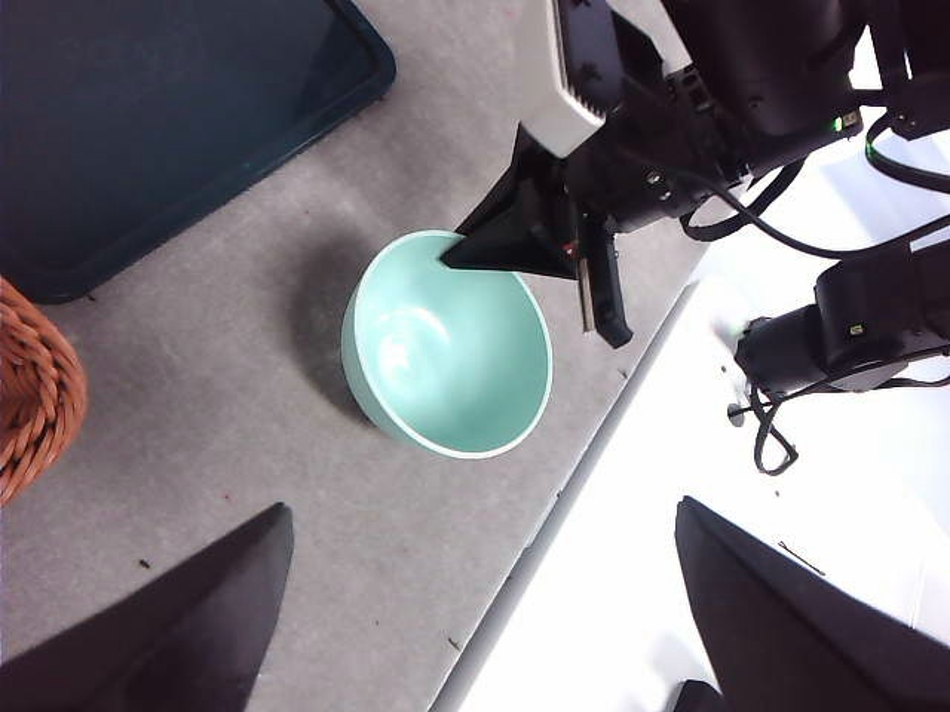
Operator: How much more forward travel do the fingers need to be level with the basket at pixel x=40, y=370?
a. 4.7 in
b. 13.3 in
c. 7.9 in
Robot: a.
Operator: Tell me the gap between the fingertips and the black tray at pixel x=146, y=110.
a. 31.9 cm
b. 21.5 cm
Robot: a.
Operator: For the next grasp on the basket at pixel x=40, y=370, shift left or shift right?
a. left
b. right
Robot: a.
